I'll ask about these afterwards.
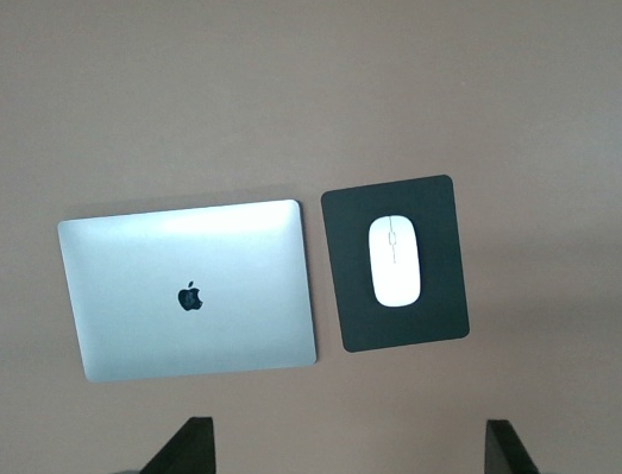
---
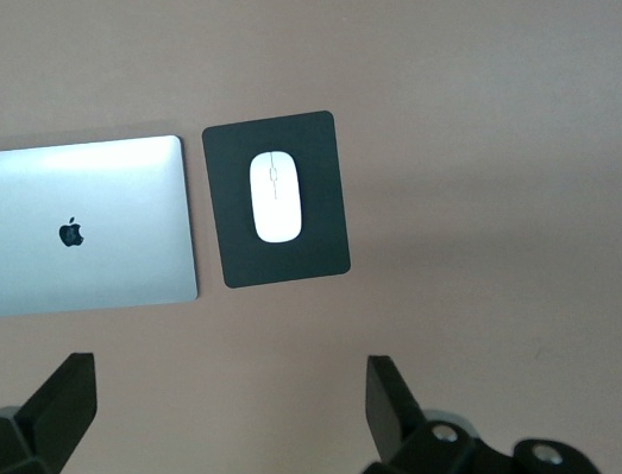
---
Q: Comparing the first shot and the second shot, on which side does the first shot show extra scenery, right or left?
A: left
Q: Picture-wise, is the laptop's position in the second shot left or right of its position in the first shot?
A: left
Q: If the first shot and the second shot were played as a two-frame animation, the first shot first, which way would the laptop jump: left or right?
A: left
